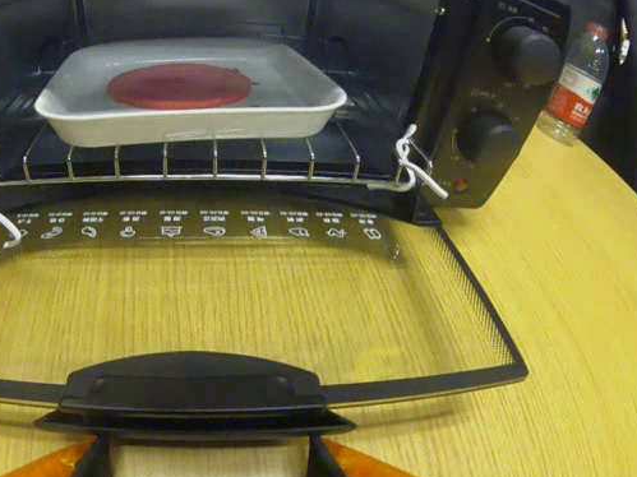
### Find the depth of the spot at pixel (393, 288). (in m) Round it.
0.22

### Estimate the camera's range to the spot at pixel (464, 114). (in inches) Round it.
8

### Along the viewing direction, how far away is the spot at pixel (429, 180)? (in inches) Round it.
7

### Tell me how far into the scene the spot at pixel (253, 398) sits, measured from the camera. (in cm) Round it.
11

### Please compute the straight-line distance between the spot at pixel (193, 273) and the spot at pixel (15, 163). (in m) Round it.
0.12

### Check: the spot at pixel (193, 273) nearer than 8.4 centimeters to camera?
no

